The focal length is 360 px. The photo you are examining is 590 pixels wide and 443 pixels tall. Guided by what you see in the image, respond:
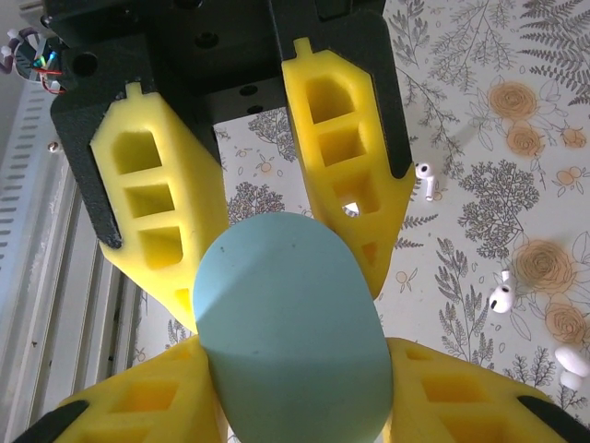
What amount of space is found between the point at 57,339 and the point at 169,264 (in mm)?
255

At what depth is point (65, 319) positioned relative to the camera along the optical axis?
282 mm

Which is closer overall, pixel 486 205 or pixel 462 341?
pixel 462 341

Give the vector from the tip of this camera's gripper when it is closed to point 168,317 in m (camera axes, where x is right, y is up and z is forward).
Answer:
(-0.101, -0.038, 0.183)

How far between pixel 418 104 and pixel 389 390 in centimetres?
30.3

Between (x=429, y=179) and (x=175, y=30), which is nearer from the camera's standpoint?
(x=175, y=30)

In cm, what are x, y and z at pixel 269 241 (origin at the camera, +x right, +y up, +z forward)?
(-0.6, -0.5, 8.1)

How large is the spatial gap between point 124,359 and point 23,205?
17.7 cm

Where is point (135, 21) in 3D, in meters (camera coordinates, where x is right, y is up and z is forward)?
(-0.038, 0.047, 0.084)

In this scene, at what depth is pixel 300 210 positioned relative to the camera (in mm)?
296

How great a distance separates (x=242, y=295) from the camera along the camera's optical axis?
3.12 inches

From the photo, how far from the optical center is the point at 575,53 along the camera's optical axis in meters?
0.324

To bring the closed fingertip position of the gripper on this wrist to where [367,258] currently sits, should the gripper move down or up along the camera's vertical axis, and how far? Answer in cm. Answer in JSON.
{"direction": "up", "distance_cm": 2.6}

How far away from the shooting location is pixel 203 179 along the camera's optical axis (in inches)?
4.07

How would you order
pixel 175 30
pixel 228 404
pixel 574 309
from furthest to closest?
1. pixel 574 309
2. pixel 175 30
3. pixel 228 404

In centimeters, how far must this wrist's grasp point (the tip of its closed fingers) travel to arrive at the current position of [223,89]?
8.6

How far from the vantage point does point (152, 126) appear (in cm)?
8.3

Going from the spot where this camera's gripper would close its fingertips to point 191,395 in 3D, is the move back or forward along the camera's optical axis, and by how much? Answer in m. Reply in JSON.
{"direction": "back", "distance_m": 0.028}

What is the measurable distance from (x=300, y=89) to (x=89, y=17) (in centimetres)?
5.0

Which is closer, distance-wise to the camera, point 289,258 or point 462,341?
point 289,258

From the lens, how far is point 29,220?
317 mm

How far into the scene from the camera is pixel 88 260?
29.8cm

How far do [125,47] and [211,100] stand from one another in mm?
40

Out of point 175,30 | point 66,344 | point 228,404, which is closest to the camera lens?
point 228,404

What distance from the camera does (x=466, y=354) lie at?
248mm

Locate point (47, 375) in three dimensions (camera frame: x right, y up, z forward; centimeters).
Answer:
(-18.9, -11.6, 26.9)

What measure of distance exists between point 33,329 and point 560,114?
18.49 inches
